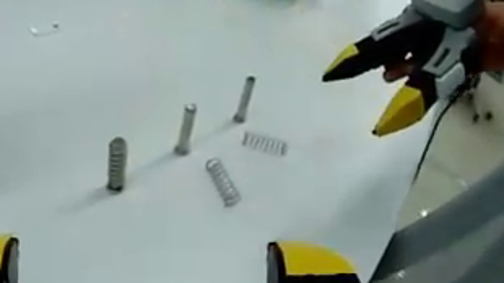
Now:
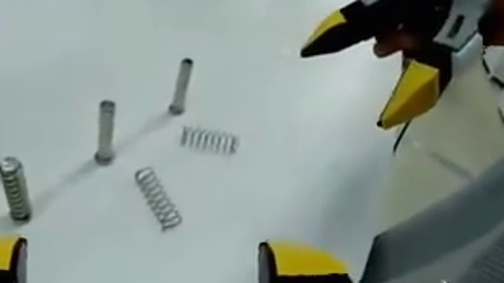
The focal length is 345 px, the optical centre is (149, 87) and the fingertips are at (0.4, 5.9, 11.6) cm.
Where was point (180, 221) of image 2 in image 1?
[240, 201]
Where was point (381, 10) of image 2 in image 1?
[388, 44]
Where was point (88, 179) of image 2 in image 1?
[168, 165]
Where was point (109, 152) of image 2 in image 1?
[187, 145]
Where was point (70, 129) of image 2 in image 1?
[154, 126]
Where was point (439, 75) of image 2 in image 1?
[423, 96]
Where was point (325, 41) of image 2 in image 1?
[343, 69]
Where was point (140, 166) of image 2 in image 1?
[210, 157]
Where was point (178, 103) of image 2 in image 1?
[241, 113]
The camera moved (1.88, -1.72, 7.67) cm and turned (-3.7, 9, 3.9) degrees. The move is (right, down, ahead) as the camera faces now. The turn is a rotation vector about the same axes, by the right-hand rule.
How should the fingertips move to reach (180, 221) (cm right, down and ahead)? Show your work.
In image 1: (240, 201)
Lens distortion: small
With the camera's turn undone = (240, 201) rotated by (3.7, -9, -3.9) degrees = (189, 170)
Shift in y = 170 − 221 = -51 px
Pixels from centre = 170 − 87 = 83 px
Depth = (focal length × move down − pixels from centre × move ahead) / shift = (345 × (-1.72) − 83 × 7.67) / (-51) = (-593.4 − 636.61) / (-51) = -1230.01 / (-51) = 24.1 cm
Right of the camera ≈ 2.3 cm
Down from the camera ≈ 9.9 cm
From the fingertips = (right, down, depth) − fingertips = (2.3, 9.9, 24.1) − (0.4, 5.9, 11.6) = (1.9, 4.0, 12.5) cm
Between the fingers? no
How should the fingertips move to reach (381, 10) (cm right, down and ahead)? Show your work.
In image 1: (388, 44)
Lens distortion: too large to triangulate
Depth ≈ 22.3 cm
Right of the camera ≈ 18.3 cm
Down from the camera ≈ -6.1 cm
From the fingertips = (right, down, depth) − fingertips = (18.3, -6.1, 22.3) − (0.4, 5.9, 11.6) = (17.9, -12.0, 10.7) cm
Between the fingers? no
